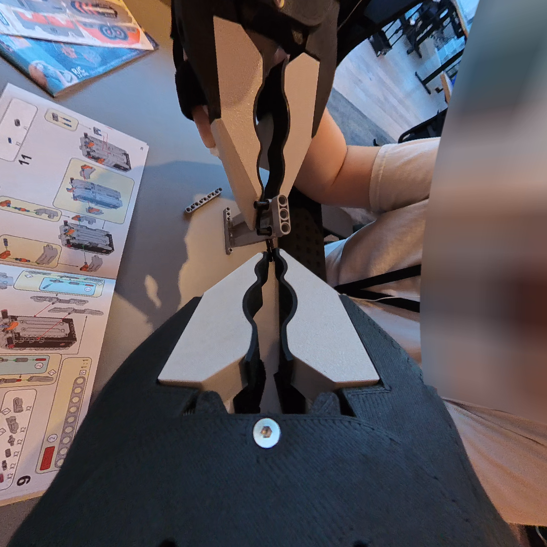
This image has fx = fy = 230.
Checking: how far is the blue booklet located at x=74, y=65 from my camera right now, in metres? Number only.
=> 0.267
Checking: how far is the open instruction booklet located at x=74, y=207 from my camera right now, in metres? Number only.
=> 0.235
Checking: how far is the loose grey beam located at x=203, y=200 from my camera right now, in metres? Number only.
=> 0.320
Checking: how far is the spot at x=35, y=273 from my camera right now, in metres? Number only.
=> 0.206
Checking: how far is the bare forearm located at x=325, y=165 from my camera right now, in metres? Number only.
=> 0.356
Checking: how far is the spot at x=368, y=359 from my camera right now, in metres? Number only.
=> 0.070
